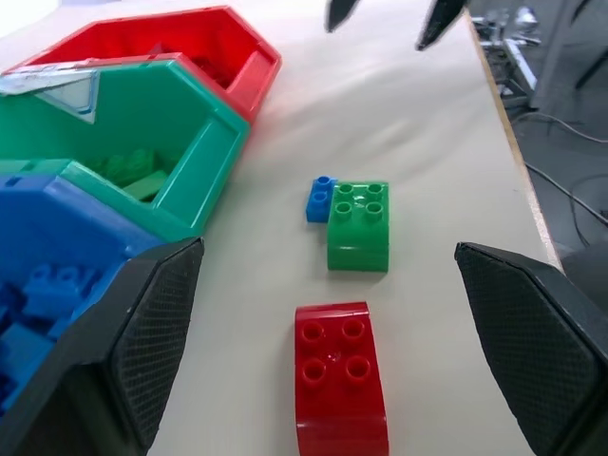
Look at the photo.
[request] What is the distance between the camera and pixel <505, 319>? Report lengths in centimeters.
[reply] 7.9 centimeters.
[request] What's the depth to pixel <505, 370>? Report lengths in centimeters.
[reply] 7.8 centimeters.
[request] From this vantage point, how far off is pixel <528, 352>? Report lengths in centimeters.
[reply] 7.0 centimeters.
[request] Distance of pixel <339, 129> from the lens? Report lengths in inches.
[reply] 11.9 inches.
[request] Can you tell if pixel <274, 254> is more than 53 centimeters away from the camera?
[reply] Nope.
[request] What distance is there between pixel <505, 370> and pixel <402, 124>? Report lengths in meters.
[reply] 0.250 meters.
